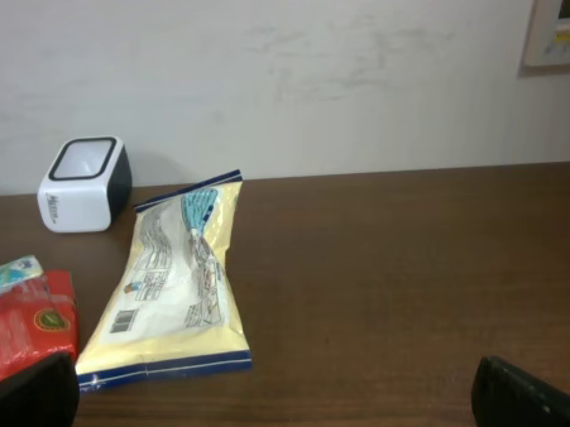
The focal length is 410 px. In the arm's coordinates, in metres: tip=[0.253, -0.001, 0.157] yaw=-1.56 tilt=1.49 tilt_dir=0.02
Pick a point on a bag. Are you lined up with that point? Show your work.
Bag: at (168, 332)
Going straight down, the gripper lands: below the image
Gap right in the image ≈ -0.092 m
Gap up in the image ≈ 0.167 m
Image right, in the arm's axes = (cos(yaw), sin(yaw)) = (cos(-1.56), sin(-1.56)) = (0.011, -1.000)
Image up, in the arm's axes = (-sin(yaw), cos(yaw)) = (1.000, 0.011)
Move = gap right · image right + gap up · image up = -0.092 · (0.011, -1.000) + 0.167 · (1.000, 0.011) = (0.166, 0.094) m
New position = tip + move = (0.253, -0.001) + (0.166, 0.094) = (0.419, 0.093) m
Distance to move = √(0.166² + 0.094²) = 0.191 m
Lined up (within 0.02 m)? 0.191 ≥ 0.02, so no
